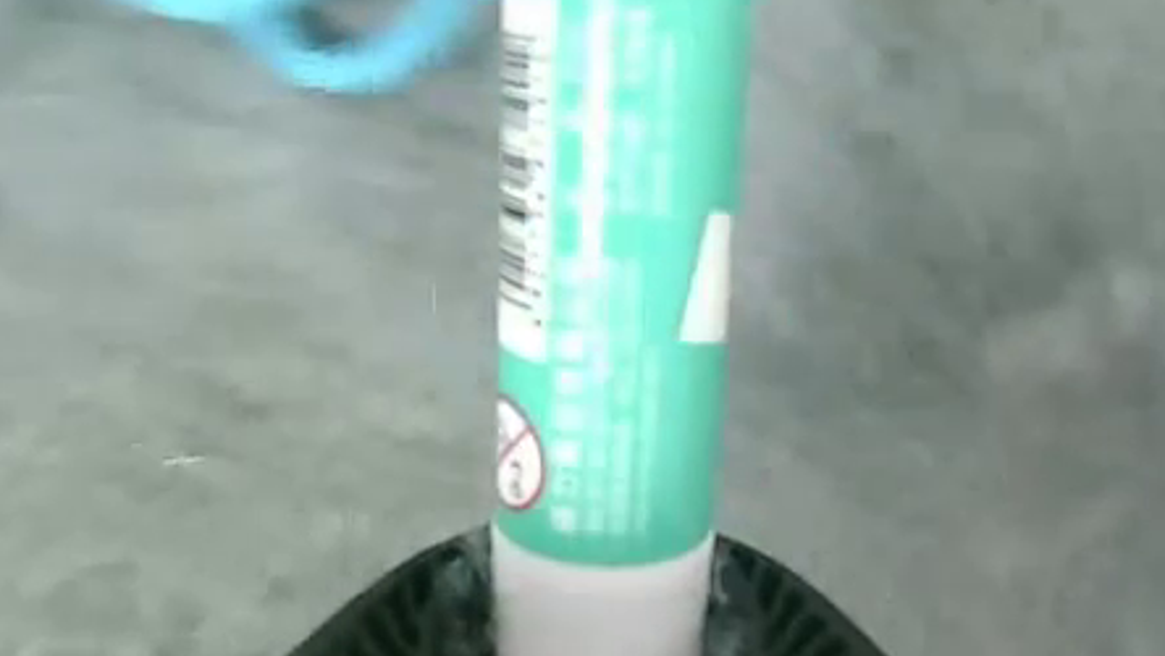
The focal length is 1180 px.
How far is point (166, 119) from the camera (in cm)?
18.9
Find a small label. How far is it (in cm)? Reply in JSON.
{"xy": [625, 66], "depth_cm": 9.8}
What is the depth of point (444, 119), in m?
0.192
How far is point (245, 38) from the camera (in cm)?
18.7
